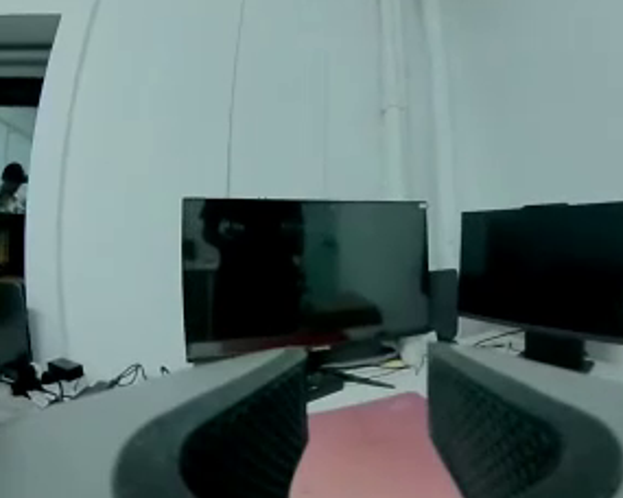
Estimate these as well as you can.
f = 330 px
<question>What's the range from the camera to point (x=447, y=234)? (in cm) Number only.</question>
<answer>107.2</answer>
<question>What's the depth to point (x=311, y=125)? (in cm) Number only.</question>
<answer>101.2</answer>
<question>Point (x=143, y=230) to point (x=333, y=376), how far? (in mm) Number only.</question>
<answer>638</answer>
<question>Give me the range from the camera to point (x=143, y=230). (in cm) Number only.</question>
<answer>89.1</answer>
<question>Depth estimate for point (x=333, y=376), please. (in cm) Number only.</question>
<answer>83.5</answer>
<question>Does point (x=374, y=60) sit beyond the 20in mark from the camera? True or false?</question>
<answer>True</answer>
